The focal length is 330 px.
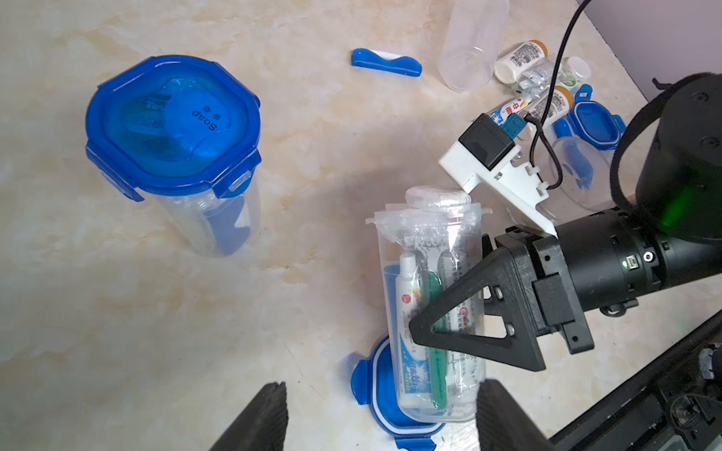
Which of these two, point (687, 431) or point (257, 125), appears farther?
point (687, 431)

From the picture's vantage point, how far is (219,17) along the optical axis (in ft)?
1.32

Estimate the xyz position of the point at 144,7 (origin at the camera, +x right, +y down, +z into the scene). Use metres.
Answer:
(-0.246, -0.233, 0.383)

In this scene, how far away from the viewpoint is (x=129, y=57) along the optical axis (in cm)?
35.7

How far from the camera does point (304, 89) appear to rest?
39.4cm

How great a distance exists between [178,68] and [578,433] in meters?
0.45

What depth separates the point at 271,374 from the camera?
0.29m

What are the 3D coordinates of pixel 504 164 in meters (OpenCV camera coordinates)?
(0.097, -0.038, 0.215)

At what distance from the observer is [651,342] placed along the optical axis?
1.244 feet

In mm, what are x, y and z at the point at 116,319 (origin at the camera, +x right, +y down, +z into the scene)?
(-193, 69, 275)

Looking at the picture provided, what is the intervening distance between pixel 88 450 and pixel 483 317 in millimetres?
288

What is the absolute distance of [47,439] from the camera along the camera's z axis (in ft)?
0.80

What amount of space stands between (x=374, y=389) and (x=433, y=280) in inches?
5.09

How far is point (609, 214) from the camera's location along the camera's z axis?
0.690ft

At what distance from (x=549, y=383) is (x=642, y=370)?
0.13 meters

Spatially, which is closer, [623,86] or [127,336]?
[127,336]

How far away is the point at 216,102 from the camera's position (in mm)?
196

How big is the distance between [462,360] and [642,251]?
126 mm

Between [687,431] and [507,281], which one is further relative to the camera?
[687,431]

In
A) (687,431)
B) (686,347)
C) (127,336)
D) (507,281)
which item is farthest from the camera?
(686,347)

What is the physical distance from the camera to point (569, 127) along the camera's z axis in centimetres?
46.7

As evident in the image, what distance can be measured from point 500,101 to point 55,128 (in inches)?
20.28

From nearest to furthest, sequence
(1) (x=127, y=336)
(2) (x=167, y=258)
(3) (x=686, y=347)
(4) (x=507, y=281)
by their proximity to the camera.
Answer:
(4) (x=507, y=281) < (1) (x=127, y=336) < (2) (x=167, y=258) < (3) (x=686, y=347)
